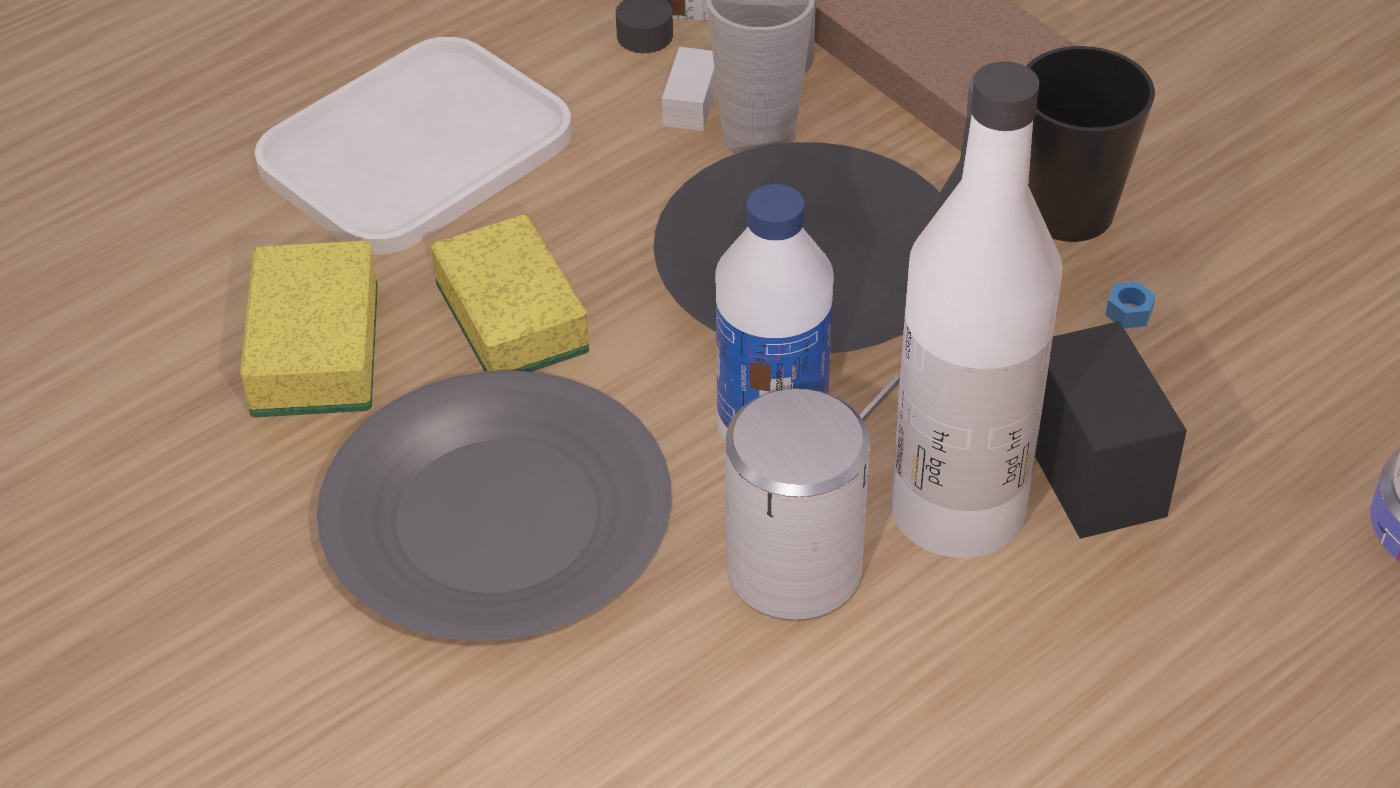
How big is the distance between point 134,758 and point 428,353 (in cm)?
31.4

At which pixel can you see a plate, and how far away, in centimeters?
[494, 505], 121.4 centimeters

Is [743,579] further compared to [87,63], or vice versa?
[87,63]

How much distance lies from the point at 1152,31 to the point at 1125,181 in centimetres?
21.1

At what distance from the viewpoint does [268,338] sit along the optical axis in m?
1.259

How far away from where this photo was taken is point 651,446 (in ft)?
4.018

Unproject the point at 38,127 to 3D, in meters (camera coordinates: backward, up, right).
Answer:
(-1.452, 0.179, -0.444)

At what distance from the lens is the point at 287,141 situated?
143.4 centimetres

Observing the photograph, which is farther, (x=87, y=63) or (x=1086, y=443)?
(x=87, y=63)

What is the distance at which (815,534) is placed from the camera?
3.625 feet

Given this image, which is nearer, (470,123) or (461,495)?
(461,495)

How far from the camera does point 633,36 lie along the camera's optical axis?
148.9cm

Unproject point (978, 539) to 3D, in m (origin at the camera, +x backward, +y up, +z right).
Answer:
(-1.178, -0.079, 0.152)

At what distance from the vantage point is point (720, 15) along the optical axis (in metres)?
1.340

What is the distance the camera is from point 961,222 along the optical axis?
1.041 m

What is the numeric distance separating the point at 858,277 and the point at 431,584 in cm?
34.1

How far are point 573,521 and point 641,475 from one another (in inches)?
1.82

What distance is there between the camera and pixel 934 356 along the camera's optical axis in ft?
3.565
